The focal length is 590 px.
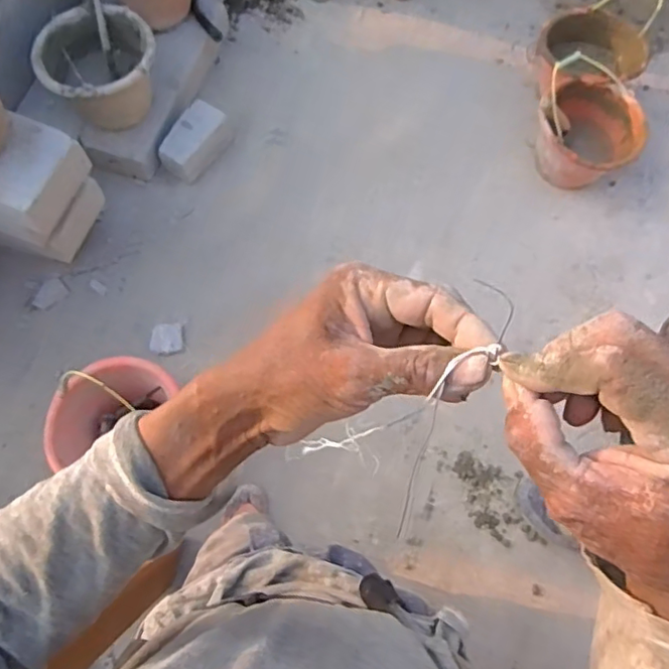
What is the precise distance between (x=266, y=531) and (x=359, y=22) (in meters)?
1.85

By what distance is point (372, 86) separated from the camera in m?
1.94

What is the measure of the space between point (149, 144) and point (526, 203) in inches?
43.79

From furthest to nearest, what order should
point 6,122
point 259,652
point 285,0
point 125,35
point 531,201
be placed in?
point 285,0 > point 531,201 > point 125,35 > point 6,122 > point 259,652

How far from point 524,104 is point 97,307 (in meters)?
1.46

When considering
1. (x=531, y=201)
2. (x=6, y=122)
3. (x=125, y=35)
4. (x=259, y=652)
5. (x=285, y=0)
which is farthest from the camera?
(x=285, y=0)

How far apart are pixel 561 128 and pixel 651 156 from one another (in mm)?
368

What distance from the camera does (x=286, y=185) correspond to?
5.569 feet

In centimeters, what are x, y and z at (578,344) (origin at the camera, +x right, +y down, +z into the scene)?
(10.4, 0.4, 25.4)

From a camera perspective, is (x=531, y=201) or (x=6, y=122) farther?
(x=531, y=201)

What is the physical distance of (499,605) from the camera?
137.0 centimetres

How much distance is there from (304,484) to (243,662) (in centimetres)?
120.0

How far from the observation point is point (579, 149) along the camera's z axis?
1.79m

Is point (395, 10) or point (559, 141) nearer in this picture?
point (559, 141)

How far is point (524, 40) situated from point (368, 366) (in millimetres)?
2122

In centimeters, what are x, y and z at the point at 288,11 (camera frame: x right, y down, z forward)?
(-15.4, -108.1, 199.5)

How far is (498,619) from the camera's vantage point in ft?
4.47

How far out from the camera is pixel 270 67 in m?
1.90

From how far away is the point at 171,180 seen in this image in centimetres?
171.2

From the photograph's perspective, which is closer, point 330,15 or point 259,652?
point 259,652

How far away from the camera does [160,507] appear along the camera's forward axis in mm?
305

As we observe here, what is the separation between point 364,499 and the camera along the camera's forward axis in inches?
57.85

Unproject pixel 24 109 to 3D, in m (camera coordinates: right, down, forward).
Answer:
(-0.868, -0.630, 1.664)
